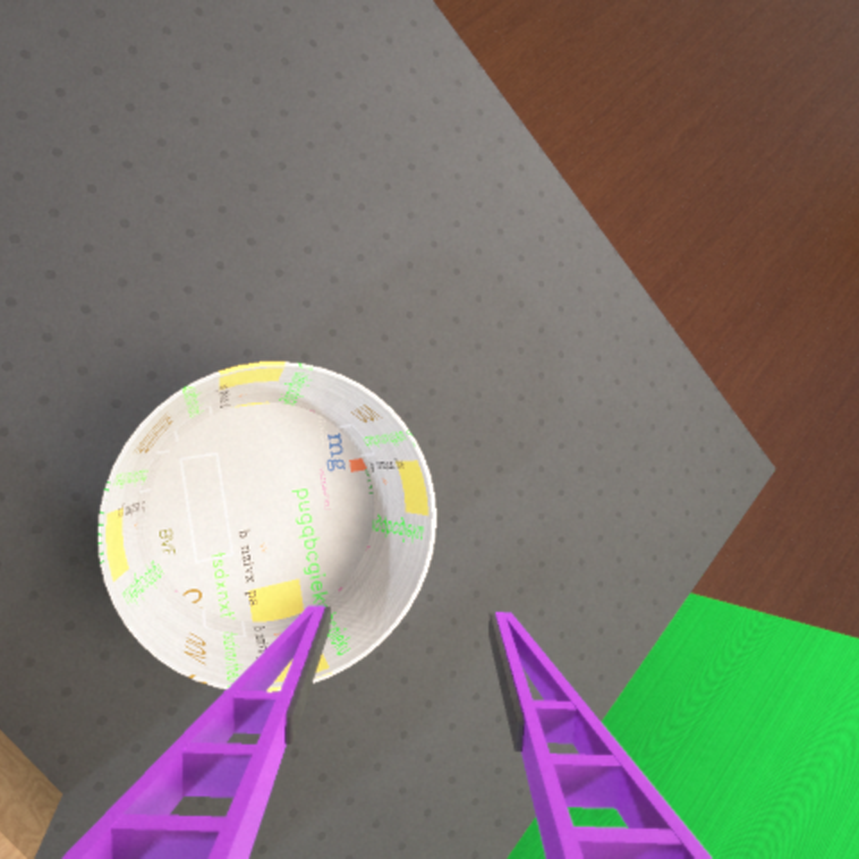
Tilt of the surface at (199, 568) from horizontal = 0°
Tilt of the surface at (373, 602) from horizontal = 83°
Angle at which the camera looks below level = 69°
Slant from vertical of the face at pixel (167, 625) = 7°
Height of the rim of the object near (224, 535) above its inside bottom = 6.8 cm
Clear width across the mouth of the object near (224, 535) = 13.1 cm
